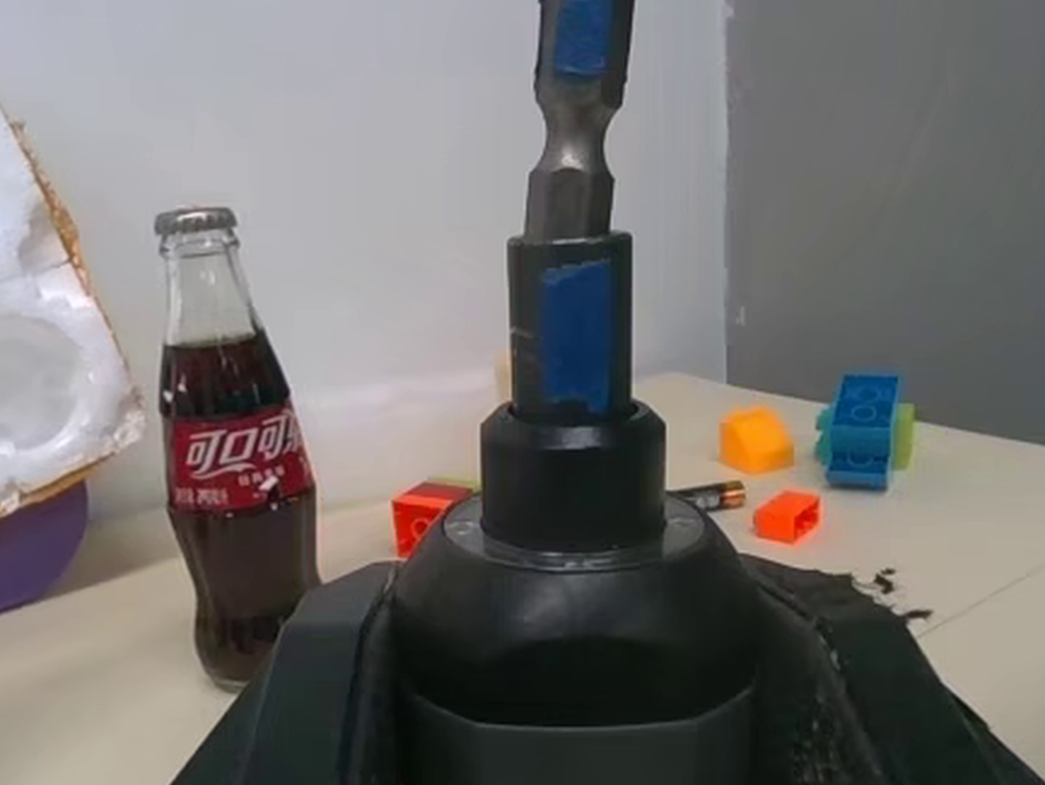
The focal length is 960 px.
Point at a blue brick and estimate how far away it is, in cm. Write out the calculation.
Position in the image: (867, 397)
Edges: (834, 411), (894, 417)
Apparent span = sqrt((894 - 834)^2 + (417 - 411)^2) = 60 px
True span ≈ 3.1 cm
Distance from the camera = focal length * true span / apparent span = 960 * 3.1 / 60 = 49.6 cm
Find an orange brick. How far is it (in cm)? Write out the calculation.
Position in the image: (756, 440)
Edges: (720, 440), (790, 440)
Apparent span = 790 - 720 = 70 px
True span ≈ 4.0 cm
Distance from the camera = focal length * true span / apparent span = 960 * 4.0 / 70 = 54.9 cm
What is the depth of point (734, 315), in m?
0.842
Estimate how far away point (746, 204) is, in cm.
80.3
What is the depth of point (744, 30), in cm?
75.9
